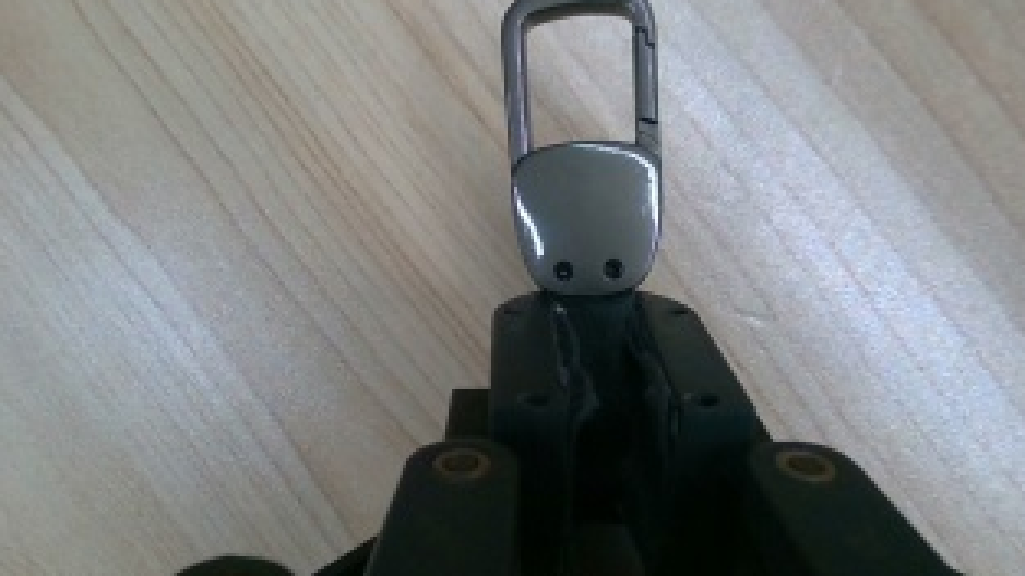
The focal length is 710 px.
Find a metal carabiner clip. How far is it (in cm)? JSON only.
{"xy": [584, 184], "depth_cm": 8.0}
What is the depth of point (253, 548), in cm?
13.9
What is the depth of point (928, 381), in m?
0.130
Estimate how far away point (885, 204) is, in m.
0.129
